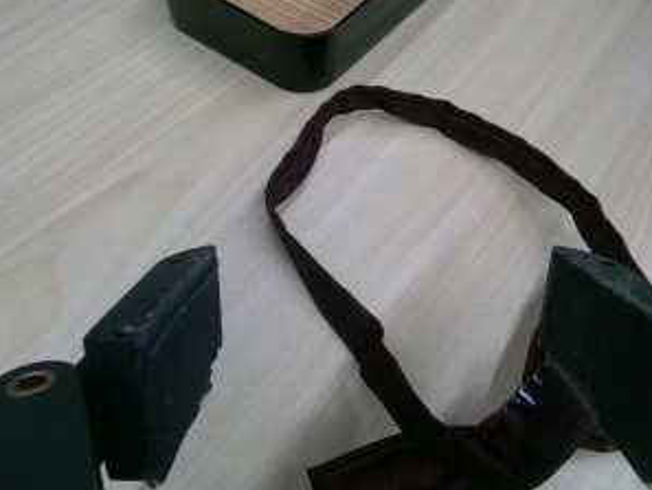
[INFO] camera-to-surface at 567,359 distance: 8.7 cm
[INFO] lens-to-surface at 332,264 distance: 17.0 cm
[INFO] distance between the surface at 567,359 and the surface at 585,150: 14.8 cm
[INFO] the surface at 585,150 depth from viewpoint: 20.3 cm
[INFO] nearest to cam (the surface at 58,240|the surface at 354,86): the surface at 58,240
[INFO] 3D dist the surface at 25,251 to the surface at 354,86: 14.3 cm
